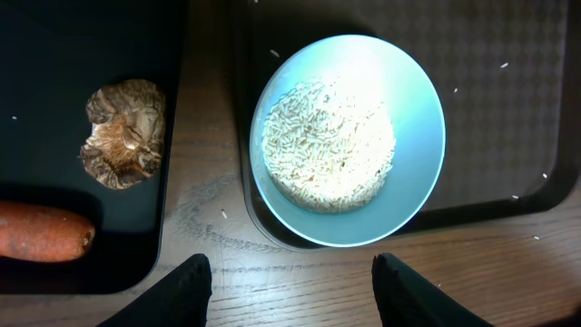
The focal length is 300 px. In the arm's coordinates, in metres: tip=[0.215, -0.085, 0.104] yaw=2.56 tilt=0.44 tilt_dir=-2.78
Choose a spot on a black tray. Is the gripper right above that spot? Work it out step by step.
Black tray: at (511, 104)
Where the gripper would land: (248, 196)
Error right in the image: about 0.223 m
Error up in the image: about 0.069 m
Image right, in the arm's axes = (cos(yaw), sin(yaw)) = (cos(2.56), sin(2.56)) = (-0.836, 0.549)
Image up, in the arm's axes = (-sin(yaw), cos(yaw)) = (-0.549, -0.836)
Move = error right * image right + error up * image up = 0.223 * (-0.836, 0.549) + 0.069 * (-0.549, -0.836) = (-0.224, 0.065) m
Goal = tip + move = (0.215, -0.085) + (-0.224, 0.065) = (-0.009, -0.020) m
Length of the move = sqrt((-0.224)^2 + 0.065^2) = 0.233 m
Lined up (within 0.02 m)? 0.233 >= 0.02, so no
